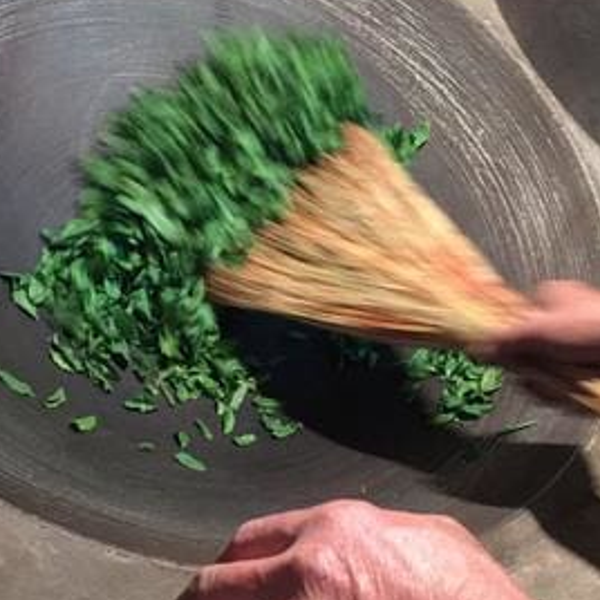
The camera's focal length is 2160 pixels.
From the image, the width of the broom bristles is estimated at 0.11 metres.
